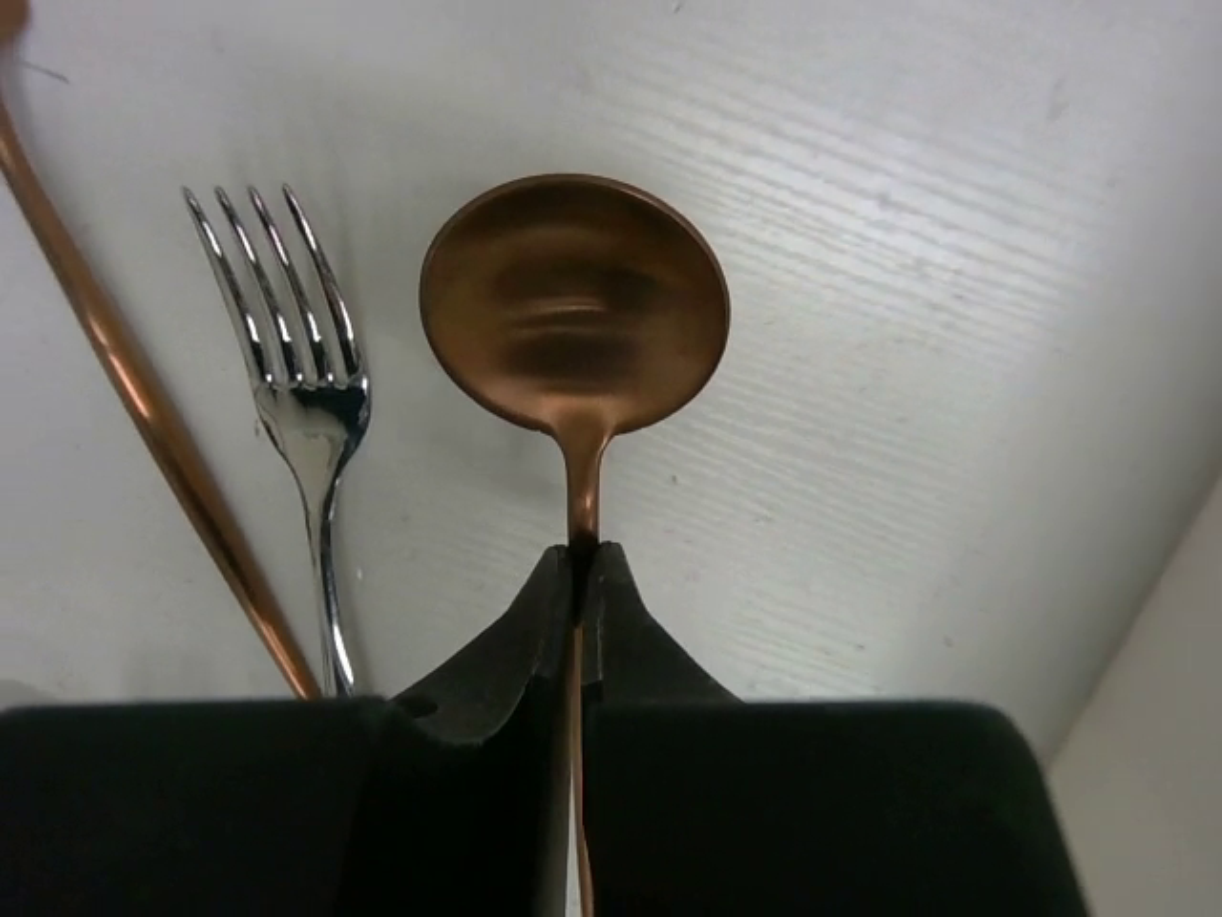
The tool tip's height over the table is 3.1cm.
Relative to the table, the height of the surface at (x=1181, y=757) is 3.5cm.
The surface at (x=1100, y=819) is 2.7cm above the table.
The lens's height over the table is 16.7cm.
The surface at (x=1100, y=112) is 0.0cm above the table.
